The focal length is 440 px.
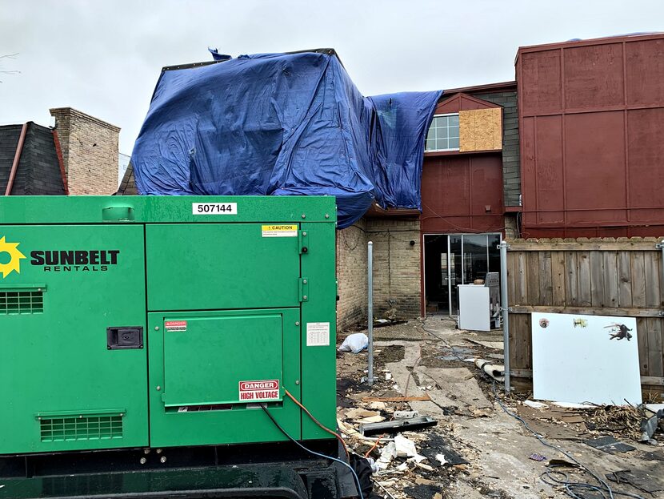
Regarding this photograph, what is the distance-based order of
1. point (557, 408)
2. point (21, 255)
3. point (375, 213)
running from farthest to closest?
point (375, 213) > point (557, 408) > point (21, 255)

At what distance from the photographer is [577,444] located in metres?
4.87

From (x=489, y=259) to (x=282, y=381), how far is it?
13610 mm

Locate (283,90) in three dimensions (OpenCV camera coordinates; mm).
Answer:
(-723, -2366, 6574)

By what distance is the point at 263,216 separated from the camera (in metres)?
2.59

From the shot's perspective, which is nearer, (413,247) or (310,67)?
(310,67)

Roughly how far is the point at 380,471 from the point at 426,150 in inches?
496

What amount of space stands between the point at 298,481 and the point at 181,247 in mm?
1438

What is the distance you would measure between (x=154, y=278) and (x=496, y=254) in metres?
14.1

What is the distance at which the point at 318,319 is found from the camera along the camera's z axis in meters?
2.59

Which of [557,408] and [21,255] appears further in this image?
[557,408]

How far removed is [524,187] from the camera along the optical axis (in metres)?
13.3

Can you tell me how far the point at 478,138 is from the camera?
14.6m

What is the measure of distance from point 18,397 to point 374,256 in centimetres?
1343

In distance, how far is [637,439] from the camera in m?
4.95

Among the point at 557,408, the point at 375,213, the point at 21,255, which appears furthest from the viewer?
the point at 375,213

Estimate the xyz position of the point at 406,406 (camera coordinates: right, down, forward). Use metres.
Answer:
(1.03, 2.16, 6.05)

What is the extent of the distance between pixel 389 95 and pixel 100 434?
11535mm

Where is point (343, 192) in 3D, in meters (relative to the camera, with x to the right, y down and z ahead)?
(0.17, -0.83, 6.46)

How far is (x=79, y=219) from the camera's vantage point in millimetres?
2457

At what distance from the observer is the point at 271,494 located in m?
2.20

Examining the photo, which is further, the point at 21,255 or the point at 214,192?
the point at 214,192

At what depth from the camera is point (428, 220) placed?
1539 cm
